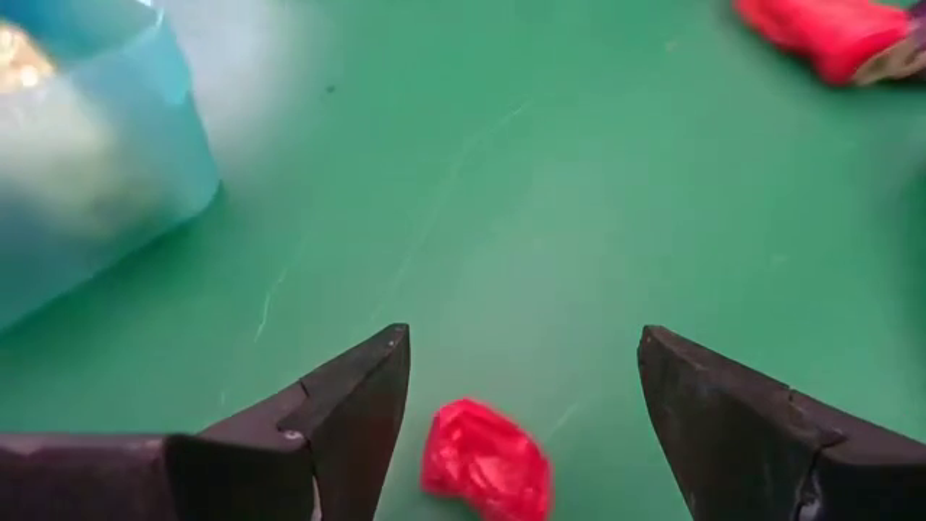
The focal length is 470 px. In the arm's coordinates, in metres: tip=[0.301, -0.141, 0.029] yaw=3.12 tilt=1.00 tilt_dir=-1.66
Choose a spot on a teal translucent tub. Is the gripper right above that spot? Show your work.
Teal translucent tub: pixel (107, 167)
Where the gripper would land: (491, 401)
Error right in the picture ~ -0.121 m
Error up in the picture ~ 0.060 m
Picture right, in the arm's axes = (cos(yaw), sin(yaw)) = (cos(3.12), sin(3.12)) = (-1.000, 0.022)
Picture up, in the arm's axes = (-sin(yaw), cos(yaw)) = (-0.022, -1.000)
Move = error right * picture right + error up * picture up = -0.121 * (-1.000, 0.022) + 0.060 * (-0.022, -1.000) = (0.120, -0.063) m
New position = tip + move = (0.301, -0.141) + (0.120, -0.063) = (0.421, -0.204) m
Distance to move = sqrt(0.120**2 + (-0.063)**2) = 0.136 m
Lined up (within 0.02 m)? 0.136 >= 0.02, so no
